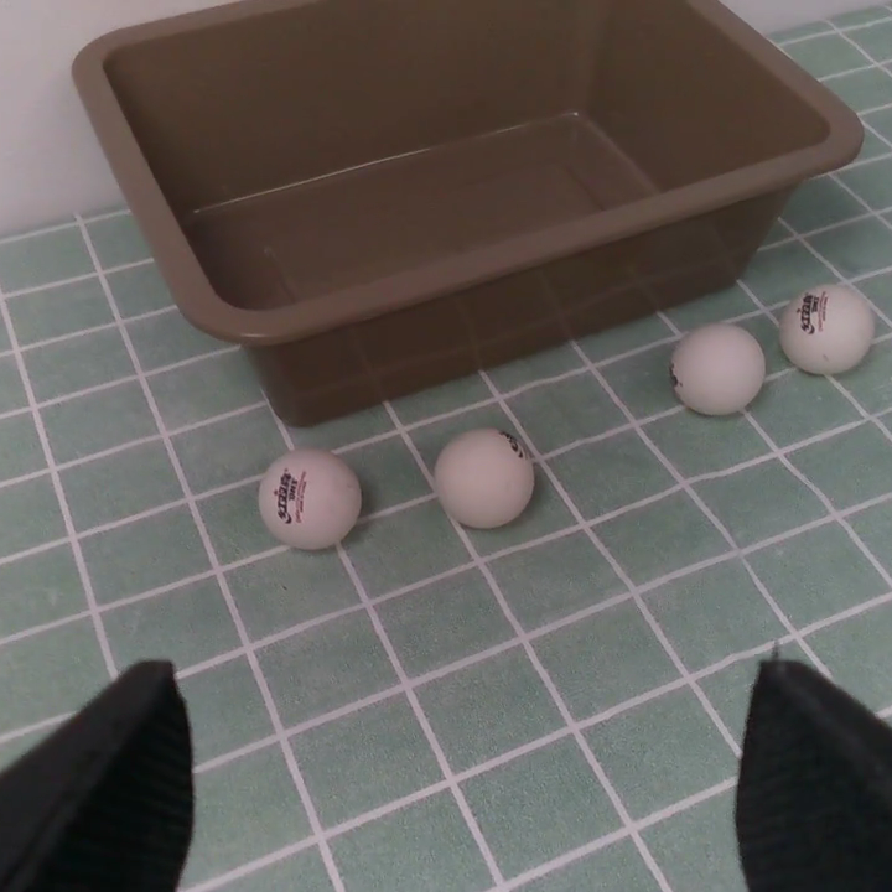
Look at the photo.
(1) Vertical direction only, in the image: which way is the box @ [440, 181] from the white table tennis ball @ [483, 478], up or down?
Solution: up
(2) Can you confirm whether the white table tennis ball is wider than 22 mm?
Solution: Yep.
